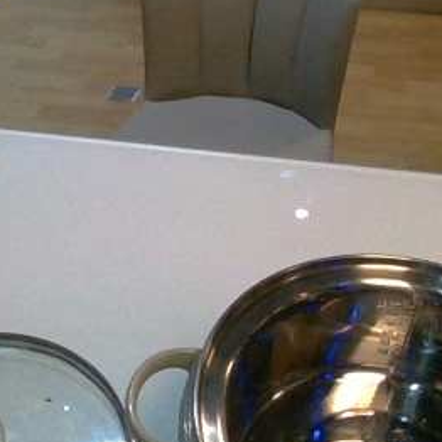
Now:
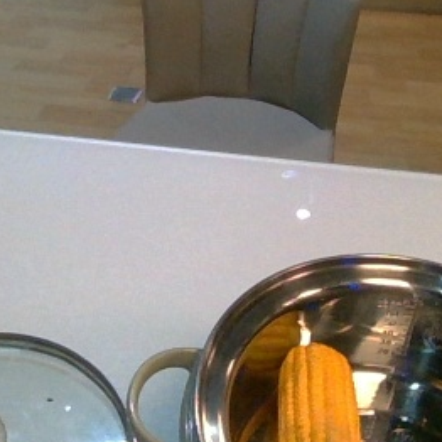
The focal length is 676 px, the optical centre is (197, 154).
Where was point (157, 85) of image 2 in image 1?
[156, 84]
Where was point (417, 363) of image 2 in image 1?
[417, 363]
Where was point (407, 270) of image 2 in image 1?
[406, 270]
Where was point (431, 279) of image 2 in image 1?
[430, 279]
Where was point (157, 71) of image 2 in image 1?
[156, 70]
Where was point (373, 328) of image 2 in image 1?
[373, 328]
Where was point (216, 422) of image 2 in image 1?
[215, 423]
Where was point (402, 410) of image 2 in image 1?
[401, 411]
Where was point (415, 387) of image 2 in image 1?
[415, 387]
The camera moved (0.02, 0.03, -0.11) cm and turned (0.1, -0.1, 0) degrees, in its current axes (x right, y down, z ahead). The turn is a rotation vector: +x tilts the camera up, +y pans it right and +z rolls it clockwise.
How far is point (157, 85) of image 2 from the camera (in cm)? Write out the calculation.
Same point in image 1: (156, 84)
Lens distortion: small
Without the rotation = (156, 84) rotated by (-0.1, 0.1, 0) degrees = (157, 85)
Shift in x = 157 − 157 = 0 px, too small to triangulate
Depth by eye ≈ 156.6 cm
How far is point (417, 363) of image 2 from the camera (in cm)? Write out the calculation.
Same point in image 1: (417, 363)
Lens distortion: small
Without the rotation = (417, 363) rotated by (-0.1, 0.1, 0) degrees = (418, 364)
Shift in x = 418 − 417 = 1 px, too small to triangulate
Depth by eye ≈ 43.3 cm
